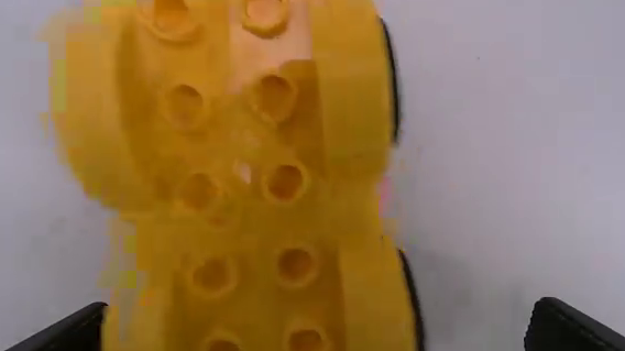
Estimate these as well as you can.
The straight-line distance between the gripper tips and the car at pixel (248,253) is 0.03m.
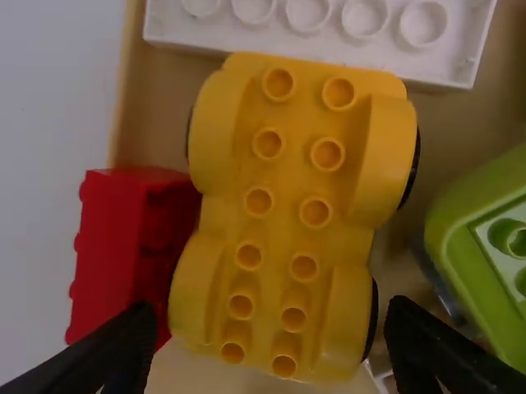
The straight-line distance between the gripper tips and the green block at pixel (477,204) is 0.06m.
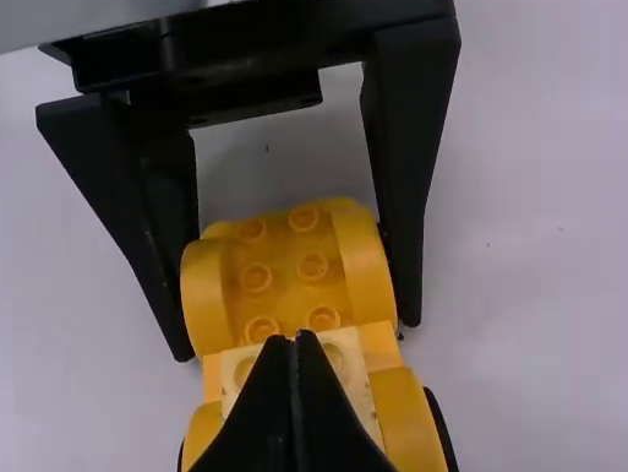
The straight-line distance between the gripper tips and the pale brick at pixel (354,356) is 0.02m.
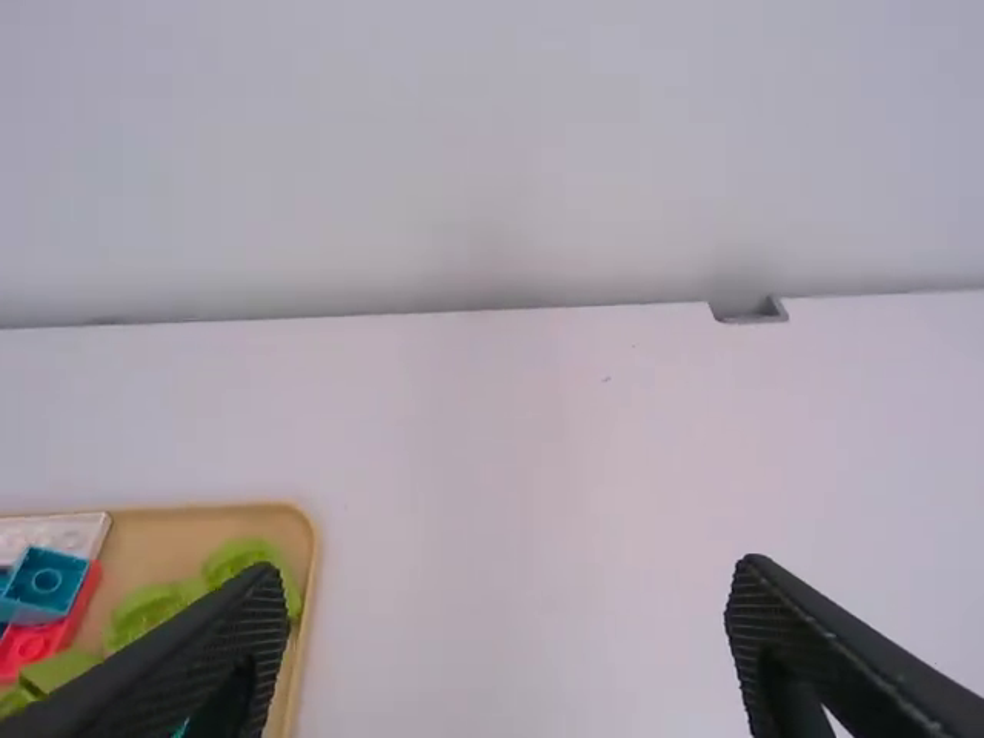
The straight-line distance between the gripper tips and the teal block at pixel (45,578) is 0.36m.
